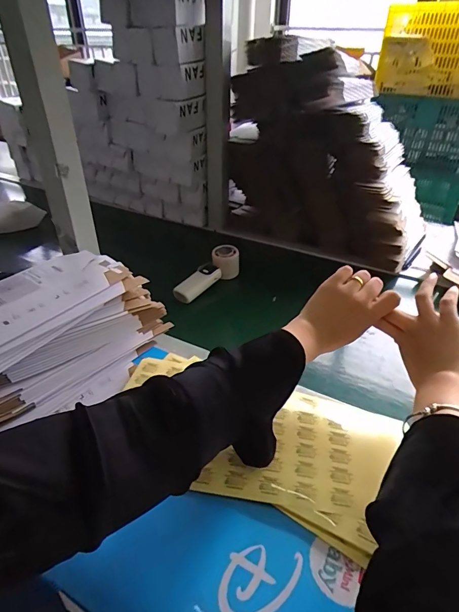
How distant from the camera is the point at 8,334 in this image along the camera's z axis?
407mm

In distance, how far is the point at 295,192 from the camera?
920mm

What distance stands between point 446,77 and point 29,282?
8.618ft

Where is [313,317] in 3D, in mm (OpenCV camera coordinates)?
(106, 15, 465)

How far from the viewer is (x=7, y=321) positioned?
0.419 meters

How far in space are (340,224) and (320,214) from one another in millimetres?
62

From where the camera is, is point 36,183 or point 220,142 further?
point 36,183

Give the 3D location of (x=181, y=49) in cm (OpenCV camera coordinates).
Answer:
(-9.8, -51.7, 74.7)

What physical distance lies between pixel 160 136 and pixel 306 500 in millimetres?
805

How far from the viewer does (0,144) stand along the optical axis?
5.965ft

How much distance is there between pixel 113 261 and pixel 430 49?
96.83 inches

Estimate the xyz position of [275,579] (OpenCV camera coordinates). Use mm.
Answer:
(43, 253, 342)

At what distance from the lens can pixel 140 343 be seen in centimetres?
56.6

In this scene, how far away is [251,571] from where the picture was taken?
34.7cm

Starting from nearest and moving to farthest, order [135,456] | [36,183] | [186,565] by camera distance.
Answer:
[135,456] → [186,565] → [36,183]

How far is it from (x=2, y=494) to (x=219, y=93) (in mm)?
844

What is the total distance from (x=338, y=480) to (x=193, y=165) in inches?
28.36

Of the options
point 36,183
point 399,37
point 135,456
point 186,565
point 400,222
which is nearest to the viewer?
point 135,456

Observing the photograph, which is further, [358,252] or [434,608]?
[358,252]

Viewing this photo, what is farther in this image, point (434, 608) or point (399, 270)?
point (399, 270)

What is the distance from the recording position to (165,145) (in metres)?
0.899

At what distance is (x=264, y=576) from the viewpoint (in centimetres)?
34.4

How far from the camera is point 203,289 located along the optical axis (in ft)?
2.418
